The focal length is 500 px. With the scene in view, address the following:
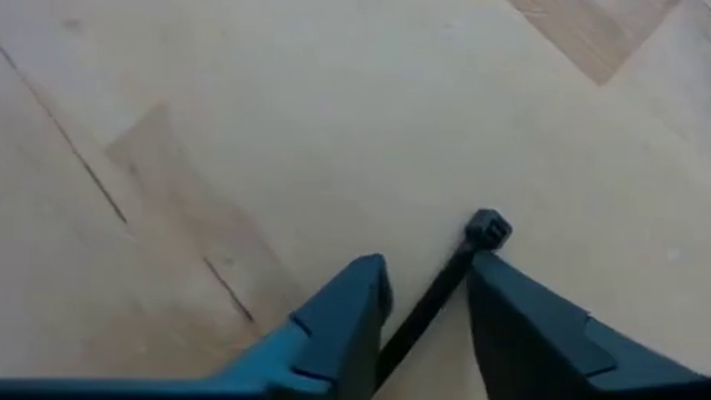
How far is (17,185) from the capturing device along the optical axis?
0.307ft

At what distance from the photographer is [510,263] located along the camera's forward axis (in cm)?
9.9

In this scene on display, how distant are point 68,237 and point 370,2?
7.3 centimetres

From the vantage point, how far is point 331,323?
0.07m

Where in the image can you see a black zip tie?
[442, 286]

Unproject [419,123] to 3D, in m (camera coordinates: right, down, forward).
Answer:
(0.013, -0.016, 0.101)

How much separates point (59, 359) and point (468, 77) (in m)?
0.09

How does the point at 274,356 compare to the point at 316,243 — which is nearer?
the point at 274,356

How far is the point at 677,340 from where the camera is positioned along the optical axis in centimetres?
10.0

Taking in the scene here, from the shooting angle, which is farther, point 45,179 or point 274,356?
point 45,179

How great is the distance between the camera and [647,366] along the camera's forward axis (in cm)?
5.9

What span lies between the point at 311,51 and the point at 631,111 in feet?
0.23

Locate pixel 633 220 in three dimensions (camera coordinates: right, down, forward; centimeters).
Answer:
(5.9, 0.4, 10.2)

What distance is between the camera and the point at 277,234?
0.10 m

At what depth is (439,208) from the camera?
0.10 m

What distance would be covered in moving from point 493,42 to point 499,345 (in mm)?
62

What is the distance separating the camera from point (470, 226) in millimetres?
99

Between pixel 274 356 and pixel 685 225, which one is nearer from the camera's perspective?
pixel 274 356
